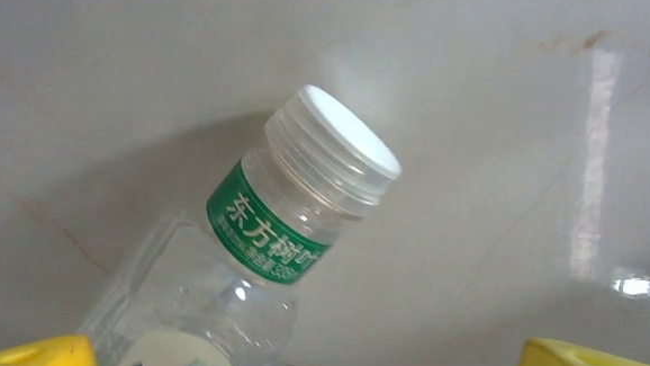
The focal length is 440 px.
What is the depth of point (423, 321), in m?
0.187
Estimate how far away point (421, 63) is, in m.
0.136
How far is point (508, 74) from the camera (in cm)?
13.5
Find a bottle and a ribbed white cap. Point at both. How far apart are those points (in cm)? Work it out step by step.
Bottle: at (195, 314), depth ≈ 12.4 cm
Ribbed white cap: at (324, 145), depth ≈ 11.7 cm
Difference in the image plane ≈ 5.9 cm
Depth difference = 12.4 − 11.7 = 0.7 cm
Total distance = √(difference in the image plane² + depth difference²) = √(5.9² + 0.7²) = 5.9 cm
